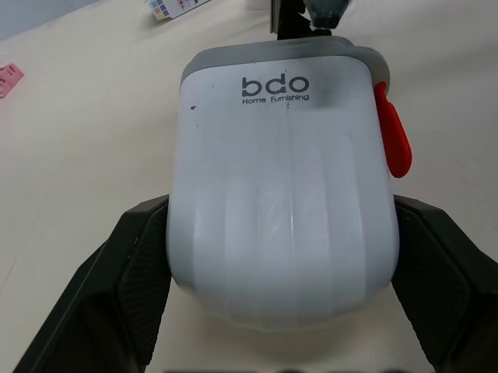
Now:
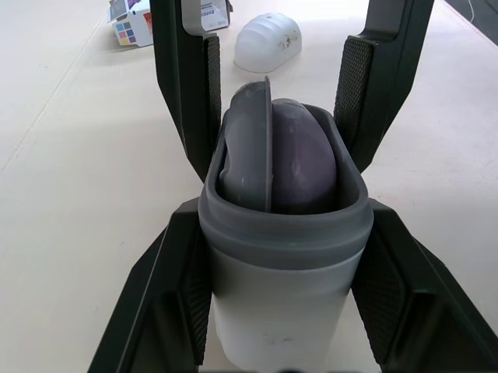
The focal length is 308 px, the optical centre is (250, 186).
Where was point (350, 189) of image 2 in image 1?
on the gripper
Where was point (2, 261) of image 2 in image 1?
[90, 183]
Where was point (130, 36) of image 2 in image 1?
[163, 10]
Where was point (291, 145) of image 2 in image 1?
moved
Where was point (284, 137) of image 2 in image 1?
moved
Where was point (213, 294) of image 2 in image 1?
on the gripper
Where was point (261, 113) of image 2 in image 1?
moved
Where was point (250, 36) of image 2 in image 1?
out of view
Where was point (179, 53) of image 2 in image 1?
out of view
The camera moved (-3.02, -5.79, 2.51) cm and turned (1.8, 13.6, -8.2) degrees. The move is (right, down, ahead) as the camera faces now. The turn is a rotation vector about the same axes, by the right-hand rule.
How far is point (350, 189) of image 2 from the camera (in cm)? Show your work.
Same point in image 1: it moves with the camera, so can't triangulate
Depth: about 7.2 cm
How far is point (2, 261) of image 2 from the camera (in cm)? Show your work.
Same point in image 1: (90, 183)
Lens distortion: small
With the camera's turn undone = (90, 183) rotated by (-1.8, -13.6, 8.2) degrees = (-16, 160)
Shift in y = 160 - 261 = -101 px
Pixels from centre = 160 - 186 = -26 px
Depth = (focal length * move down - pixels from centre * move ahead) / shift = (308 * (-5.79) - (-26) * 2.51) / (-101) = (-1783.32 - (-65.26)) / (-101) = -1718.06 / (-101) = 17.0 cm
